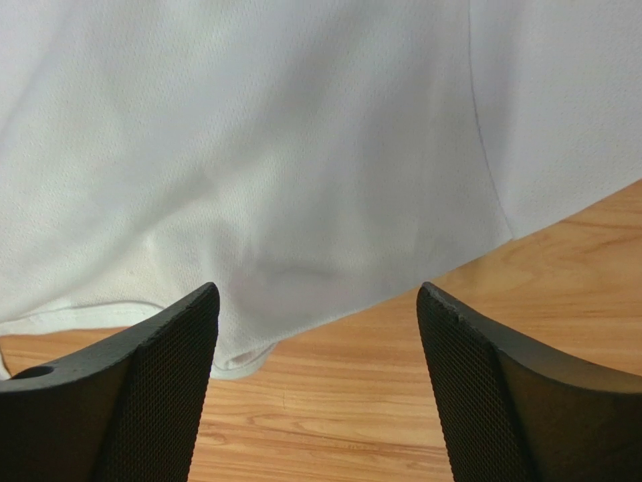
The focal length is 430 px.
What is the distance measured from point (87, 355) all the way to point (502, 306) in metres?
0.143

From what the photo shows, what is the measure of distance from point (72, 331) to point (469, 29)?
21.9cm

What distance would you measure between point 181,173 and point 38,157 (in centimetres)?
6.2

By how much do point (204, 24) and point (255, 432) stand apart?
0.191 meters

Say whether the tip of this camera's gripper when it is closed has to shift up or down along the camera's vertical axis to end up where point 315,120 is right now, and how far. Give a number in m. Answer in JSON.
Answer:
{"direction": "up", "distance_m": 0.058}

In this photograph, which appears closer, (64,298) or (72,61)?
(72,61)

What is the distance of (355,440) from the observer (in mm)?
215

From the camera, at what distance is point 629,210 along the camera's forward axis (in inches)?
5.61

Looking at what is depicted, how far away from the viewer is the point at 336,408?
20.7 centimetres

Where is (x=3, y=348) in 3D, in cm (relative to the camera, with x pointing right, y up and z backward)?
(-17.2, -5.8, -23.1)

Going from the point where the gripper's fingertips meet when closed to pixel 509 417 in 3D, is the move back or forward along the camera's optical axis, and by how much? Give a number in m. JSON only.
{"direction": "back", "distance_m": 0.071}

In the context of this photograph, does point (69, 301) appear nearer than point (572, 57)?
No

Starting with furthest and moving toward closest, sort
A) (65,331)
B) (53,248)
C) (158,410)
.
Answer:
(65,331) > (53,248) > (158,410)

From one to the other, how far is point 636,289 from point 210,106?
166 millimetres

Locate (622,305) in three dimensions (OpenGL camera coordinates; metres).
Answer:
(0.112, -0.024, -0.158)

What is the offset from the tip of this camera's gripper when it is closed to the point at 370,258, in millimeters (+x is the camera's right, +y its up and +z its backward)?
(19, 10, -18)

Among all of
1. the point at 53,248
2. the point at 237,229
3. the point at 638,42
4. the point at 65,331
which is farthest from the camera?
the point at 65,331

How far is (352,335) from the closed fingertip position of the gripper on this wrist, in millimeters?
46

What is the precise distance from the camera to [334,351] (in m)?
0.192

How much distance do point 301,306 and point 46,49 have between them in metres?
0.135

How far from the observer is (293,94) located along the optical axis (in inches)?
5.69

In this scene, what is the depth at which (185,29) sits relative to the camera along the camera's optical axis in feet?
0.463

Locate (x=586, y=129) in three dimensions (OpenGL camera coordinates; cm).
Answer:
(8.3, 3.5, -13.4)

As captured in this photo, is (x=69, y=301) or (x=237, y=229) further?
(x=69, y=301)

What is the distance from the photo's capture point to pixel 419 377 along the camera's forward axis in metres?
0.190

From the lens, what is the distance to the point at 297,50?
0.138 metres

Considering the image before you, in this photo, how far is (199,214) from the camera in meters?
0.172
